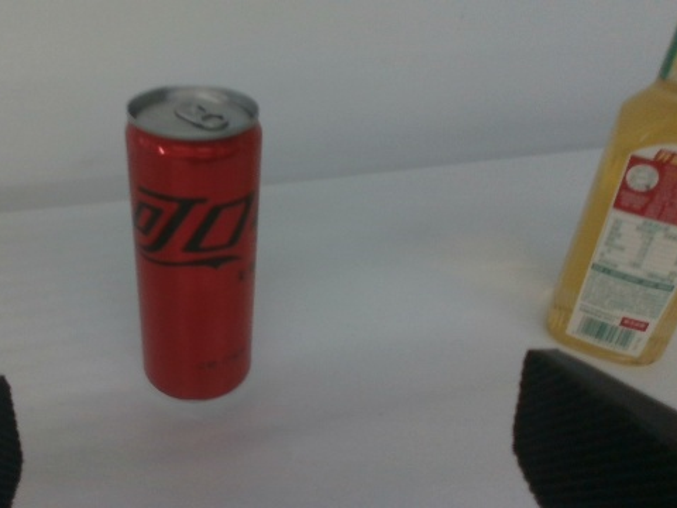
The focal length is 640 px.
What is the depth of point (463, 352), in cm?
35.2
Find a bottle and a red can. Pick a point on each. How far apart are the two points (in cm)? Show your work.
Bottle: at (622, 291), depth ≈ 32.6 cm
Red can: at (192, 131), depth ≈ 24.1 cm
Difference in the image plane ≈ 22.1 cm
Depth difference = 32.6 - 24.1 = 8.5 cm
Straight-line distance = √(difference in the image plane² + depth difference²) = √(22.1² + 8.5²) = 23.7 cm
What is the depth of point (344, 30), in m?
0.502
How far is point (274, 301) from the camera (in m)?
0.388
